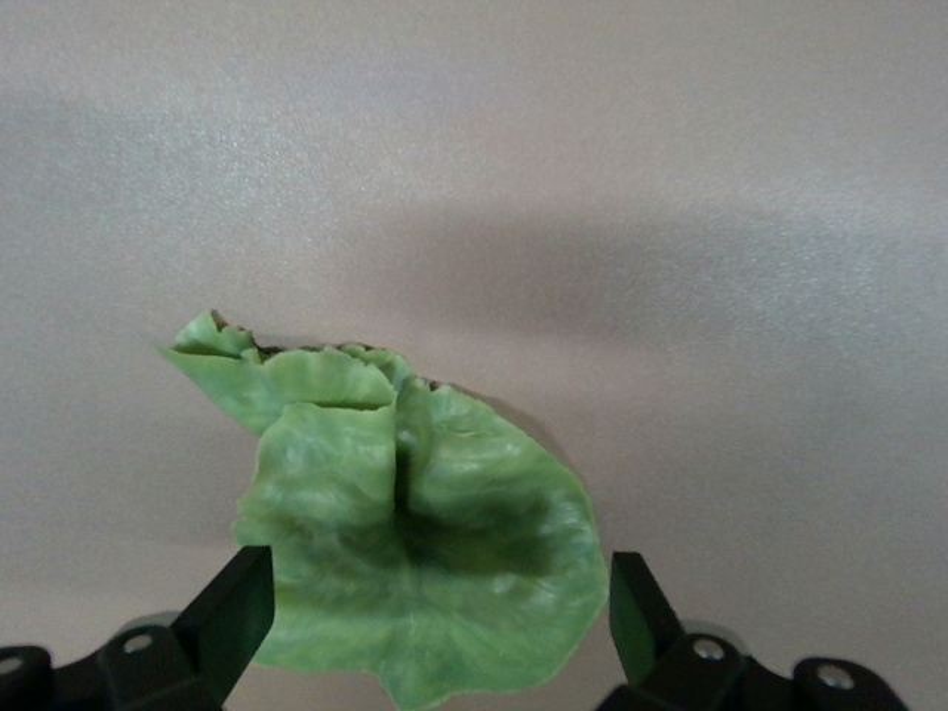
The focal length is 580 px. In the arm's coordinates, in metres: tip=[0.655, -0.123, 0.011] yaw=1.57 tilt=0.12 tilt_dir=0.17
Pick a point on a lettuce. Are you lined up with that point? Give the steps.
Lettuce: at (422, 535)
Going straight down, the gripper lands at: (443, 571)
Offset right in the picture ≈ -0.006 m
Offset up in the picture ≈ 0.009 m
Picture right, in the arm's axes = (cos(yaw), sin(yaw)) = (cos(1.57), sin(1.57)) = (0.001, 1.000)
Picture up, in the arm's axes = (-sin(yaw), cos(yaw)) = (-1.000, 0.001)
Move = offset right · picture right + offset up · picture up = -0.006 · (0.001, 1.000) + 0.009 · (-1.000, 0.001) = (-0.009, -0.006) m
New position = tip + move = (0.655, -0.123) + (-0.009, -0.006) = (0.646, -0.129) m
Length of the move = √((-0.009)² + (-0.006)²) = 0.011 m
Lined up (within 0.02 m)? 0.011 < 0.02, so yes
